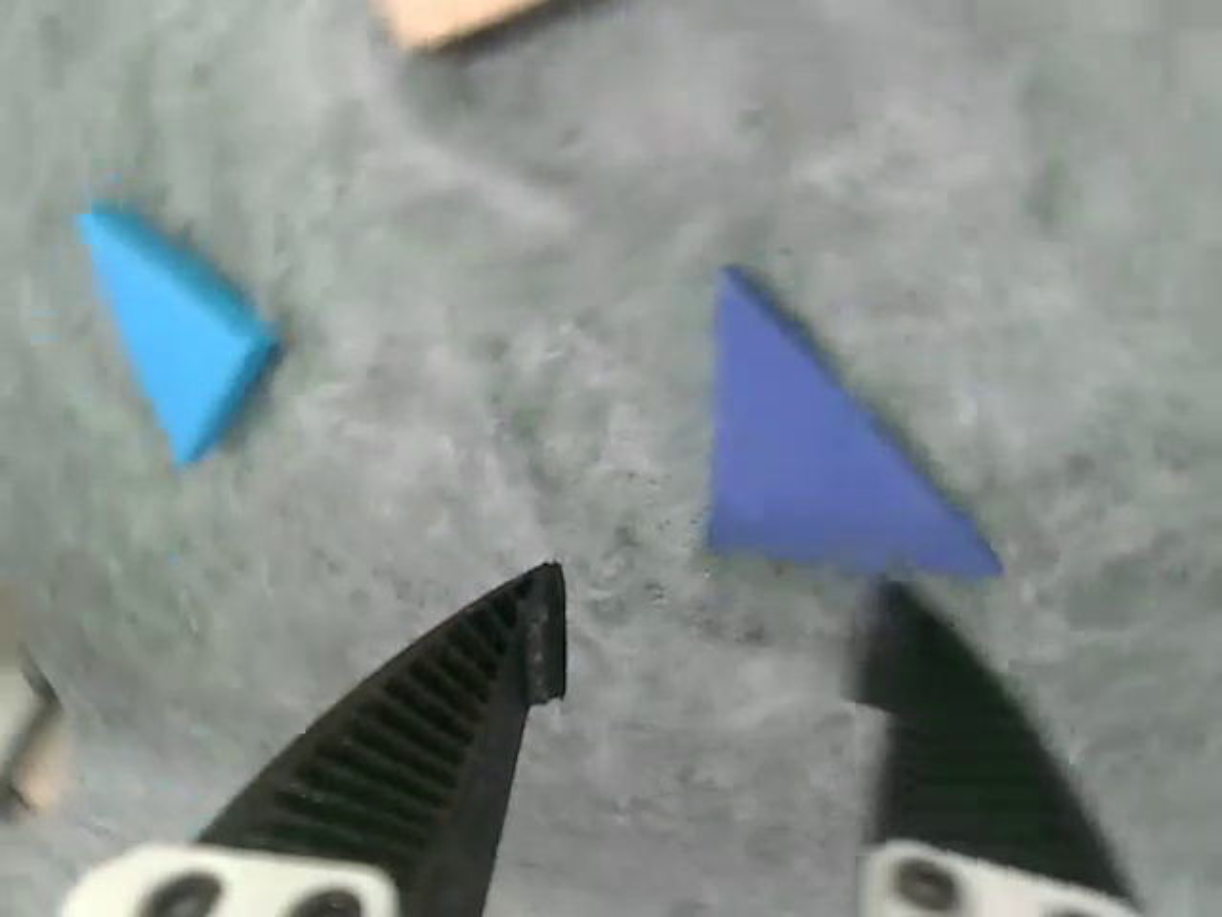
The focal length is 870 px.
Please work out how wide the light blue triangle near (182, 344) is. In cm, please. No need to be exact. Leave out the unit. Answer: 2
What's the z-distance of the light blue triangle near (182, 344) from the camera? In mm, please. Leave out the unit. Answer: 144
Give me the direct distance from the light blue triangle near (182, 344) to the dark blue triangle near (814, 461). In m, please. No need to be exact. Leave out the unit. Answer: 0.11
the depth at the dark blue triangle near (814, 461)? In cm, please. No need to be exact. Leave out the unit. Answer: 14
